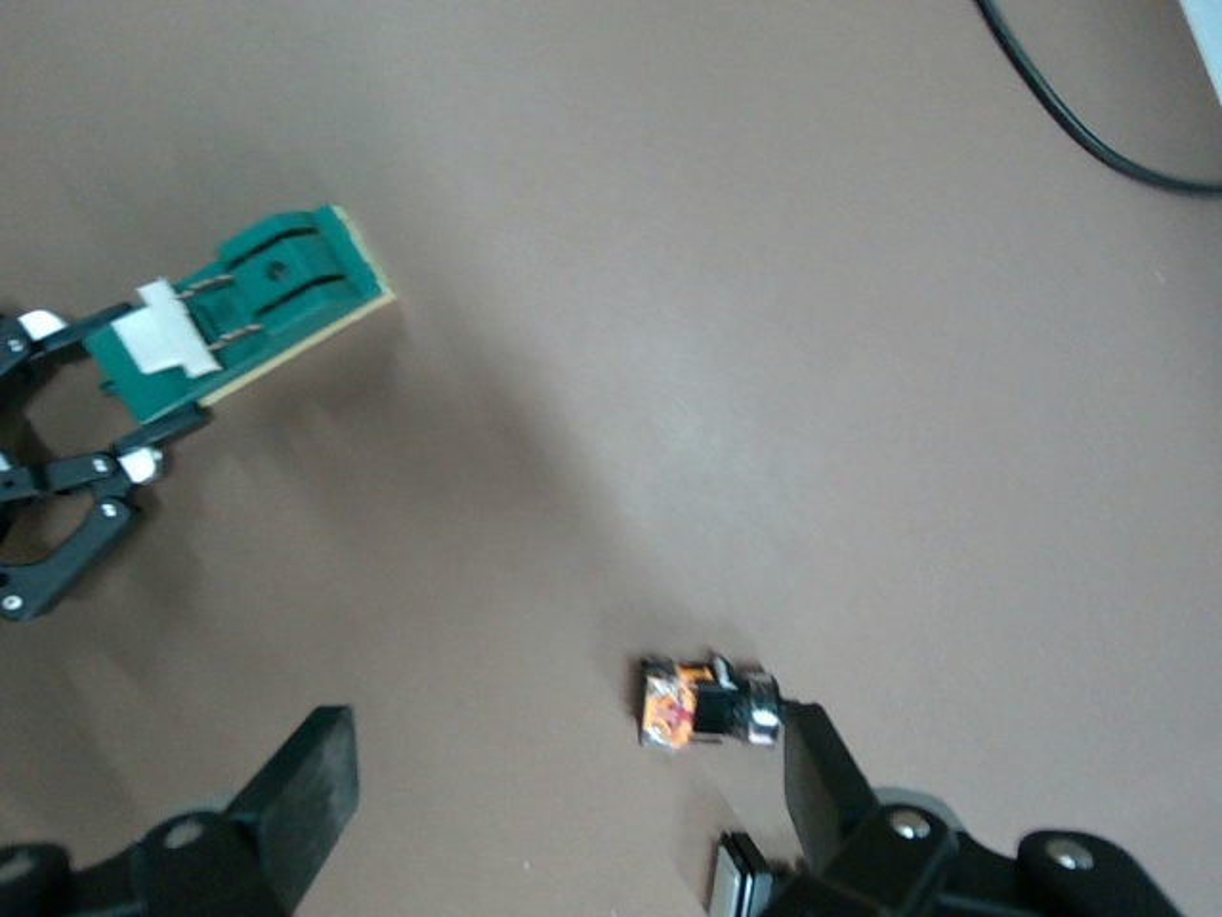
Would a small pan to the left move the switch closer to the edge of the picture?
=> No
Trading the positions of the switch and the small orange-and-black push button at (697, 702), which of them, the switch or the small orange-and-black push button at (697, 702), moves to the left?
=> The small orange-and-black push button
